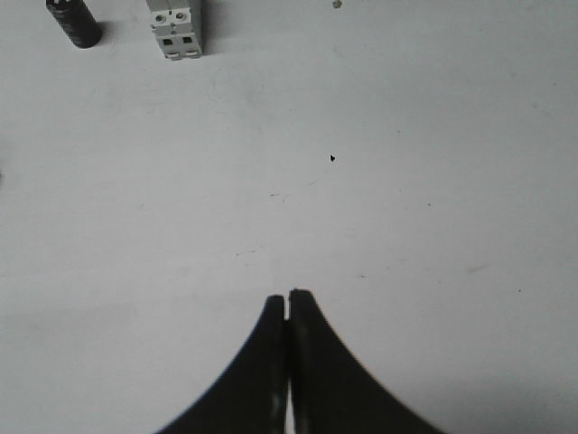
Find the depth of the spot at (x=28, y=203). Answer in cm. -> About 37.1 cm.
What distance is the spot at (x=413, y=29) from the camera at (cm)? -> The depth is 41.3 cm.
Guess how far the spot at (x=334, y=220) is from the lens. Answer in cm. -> Approximately 34.8 cm.
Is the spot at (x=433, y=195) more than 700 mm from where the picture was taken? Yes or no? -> No.
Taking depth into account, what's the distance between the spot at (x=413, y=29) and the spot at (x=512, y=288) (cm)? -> 24.4 cm or so.
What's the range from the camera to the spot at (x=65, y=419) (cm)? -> Approximately 30.7 cm.
